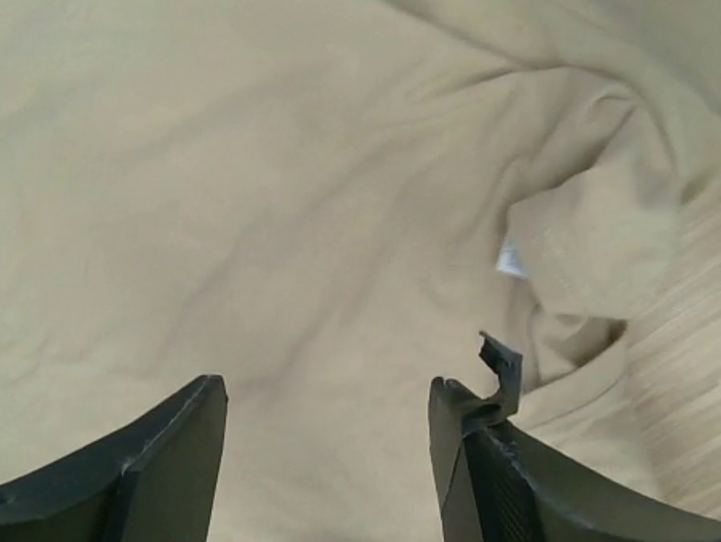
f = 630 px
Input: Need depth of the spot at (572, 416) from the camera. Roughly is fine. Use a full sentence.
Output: From where the picture was taken, the spot at (572, 416) is about 13 in away.
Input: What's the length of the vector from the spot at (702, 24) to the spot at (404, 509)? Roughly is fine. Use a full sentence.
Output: The spot at (702, 24) and the spot at (404, 509) sit about 12 in from each other.
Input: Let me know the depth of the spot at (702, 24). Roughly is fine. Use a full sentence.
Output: Seen from the camera, the spot at (702, 24) lies at a depth of 12 in.
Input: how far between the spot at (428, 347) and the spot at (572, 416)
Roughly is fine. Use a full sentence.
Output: The spot at (572, 416) lies at a distance from the spot at (428, 347) of about 3 in.
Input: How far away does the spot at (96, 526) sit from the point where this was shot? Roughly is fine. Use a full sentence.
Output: The distance between the camera and the spot at (96, 526) comes out to 3 in.
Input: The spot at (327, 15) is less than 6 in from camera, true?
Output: No.
